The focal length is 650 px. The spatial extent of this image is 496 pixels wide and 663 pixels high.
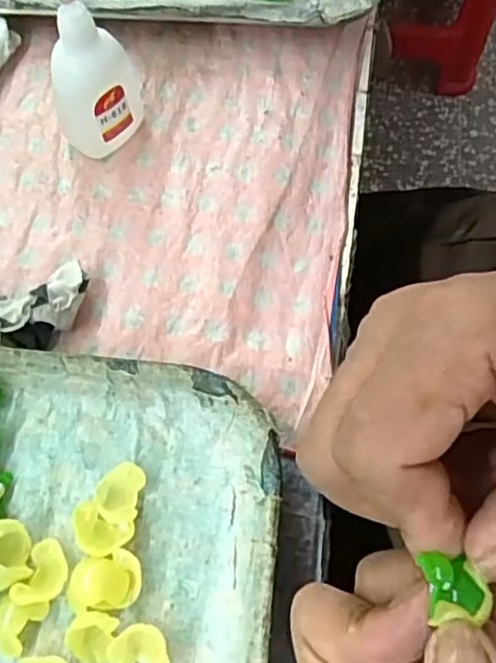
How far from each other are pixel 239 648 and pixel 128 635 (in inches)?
1.60

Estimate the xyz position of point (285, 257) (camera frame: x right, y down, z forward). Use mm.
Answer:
(18, -37, 324)

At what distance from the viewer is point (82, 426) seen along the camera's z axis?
11.02 inches

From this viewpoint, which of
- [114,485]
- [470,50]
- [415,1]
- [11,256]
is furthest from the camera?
[415,1]

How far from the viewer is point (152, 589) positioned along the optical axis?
0.858 feet

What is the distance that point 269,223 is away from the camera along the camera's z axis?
326 millimetres

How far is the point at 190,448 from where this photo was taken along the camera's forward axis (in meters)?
0.278

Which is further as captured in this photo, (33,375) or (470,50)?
(470,50)

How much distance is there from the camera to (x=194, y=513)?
271 mm

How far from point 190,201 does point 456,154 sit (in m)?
0.986

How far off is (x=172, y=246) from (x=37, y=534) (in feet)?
0.458

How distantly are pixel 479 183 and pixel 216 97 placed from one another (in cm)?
94.5

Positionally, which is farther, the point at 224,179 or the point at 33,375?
the point at 224,179

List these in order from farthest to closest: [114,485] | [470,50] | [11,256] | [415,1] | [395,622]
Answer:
[415,1] → [470,50] → [11,256] → [114,485] → [395,622]

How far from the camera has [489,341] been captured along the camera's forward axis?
17.9 cm

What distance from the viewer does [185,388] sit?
275 mm

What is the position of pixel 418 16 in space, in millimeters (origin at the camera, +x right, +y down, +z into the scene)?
(340, -629, 1262)

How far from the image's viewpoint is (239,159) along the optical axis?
1.101ft

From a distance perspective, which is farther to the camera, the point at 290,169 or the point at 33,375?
the point at 290,169

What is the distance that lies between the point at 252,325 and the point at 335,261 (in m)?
0.056

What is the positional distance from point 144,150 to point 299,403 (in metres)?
0.154

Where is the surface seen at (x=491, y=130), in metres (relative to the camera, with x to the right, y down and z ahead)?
(0.450, -0.373, 1.199)

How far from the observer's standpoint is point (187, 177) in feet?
1.082
